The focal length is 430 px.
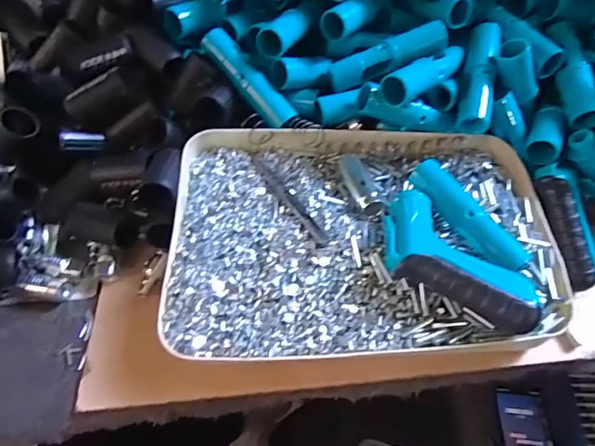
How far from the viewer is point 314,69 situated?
434mm

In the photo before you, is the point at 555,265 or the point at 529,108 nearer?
the point at 555,265

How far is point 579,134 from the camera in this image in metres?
0.399

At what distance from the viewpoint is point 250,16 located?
497 mm

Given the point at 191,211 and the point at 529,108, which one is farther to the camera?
the point at 529,108

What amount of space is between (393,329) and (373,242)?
75mm

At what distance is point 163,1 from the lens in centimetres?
43.4

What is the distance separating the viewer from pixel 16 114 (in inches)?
16.40

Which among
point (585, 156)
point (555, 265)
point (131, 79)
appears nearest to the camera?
point (555, 265)

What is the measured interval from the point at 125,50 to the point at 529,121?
16.26 inches

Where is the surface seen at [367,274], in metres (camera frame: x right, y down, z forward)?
(0.057, 0.042, 0.355)

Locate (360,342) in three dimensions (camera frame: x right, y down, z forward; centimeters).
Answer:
(4.8, 8.9, 32.5)

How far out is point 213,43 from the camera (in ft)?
1.436

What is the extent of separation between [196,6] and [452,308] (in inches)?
15.05

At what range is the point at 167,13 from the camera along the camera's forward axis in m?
0.438

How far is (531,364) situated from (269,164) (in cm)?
29.4

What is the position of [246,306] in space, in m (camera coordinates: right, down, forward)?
(-0.040, 0.066, 0.343)

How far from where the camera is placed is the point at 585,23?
0.469 meters

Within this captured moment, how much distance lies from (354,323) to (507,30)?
1.129ft

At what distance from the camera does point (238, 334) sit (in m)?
0.329

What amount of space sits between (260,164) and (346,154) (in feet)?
0.287

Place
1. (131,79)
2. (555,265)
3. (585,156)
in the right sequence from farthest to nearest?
(131,79), (585,156), (555,265)

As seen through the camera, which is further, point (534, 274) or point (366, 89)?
point (366, 89)
